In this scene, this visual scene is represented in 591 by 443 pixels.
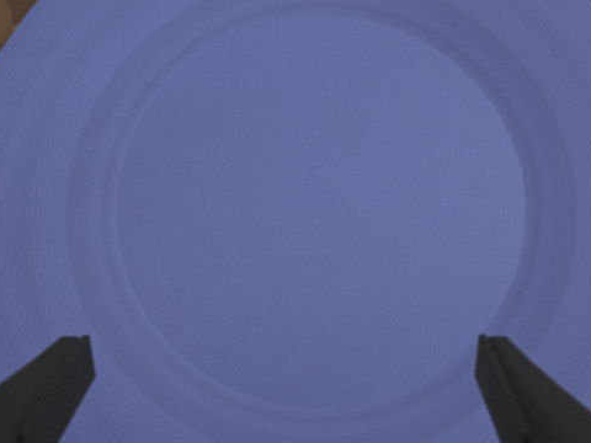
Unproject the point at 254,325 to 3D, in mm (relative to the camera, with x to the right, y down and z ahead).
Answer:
(-13, 33, 198)

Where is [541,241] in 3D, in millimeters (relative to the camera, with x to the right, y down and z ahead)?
(80, 7, 198)

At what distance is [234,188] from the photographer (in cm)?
21.0

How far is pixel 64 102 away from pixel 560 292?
6.90 inches

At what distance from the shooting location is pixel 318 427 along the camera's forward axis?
187 mm

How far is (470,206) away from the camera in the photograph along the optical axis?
0.204 meters

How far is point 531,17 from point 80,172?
0.164 meters

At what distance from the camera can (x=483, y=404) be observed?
7.23 inches

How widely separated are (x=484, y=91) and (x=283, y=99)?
71 mm

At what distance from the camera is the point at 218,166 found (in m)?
0.213

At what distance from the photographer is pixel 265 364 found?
0.195m

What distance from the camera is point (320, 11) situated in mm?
225

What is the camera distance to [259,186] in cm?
21.0
